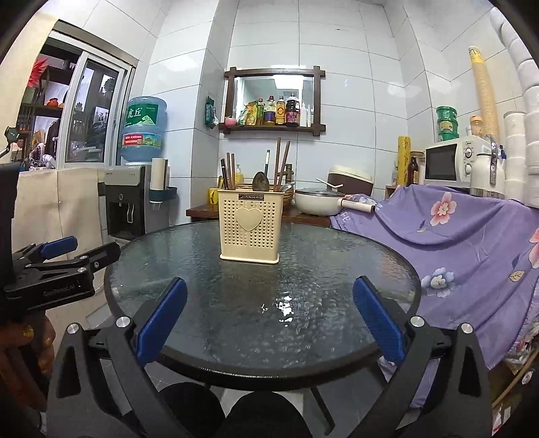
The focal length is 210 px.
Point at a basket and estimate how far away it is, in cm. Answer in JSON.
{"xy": [249, 216], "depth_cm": 43.2}
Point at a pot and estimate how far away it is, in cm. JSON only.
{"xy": [311, 201], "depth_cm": 103.9}
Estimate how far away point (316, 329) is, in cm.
23.9
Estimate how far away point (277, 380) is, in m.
0.157
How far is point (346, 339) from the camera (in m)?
0.214
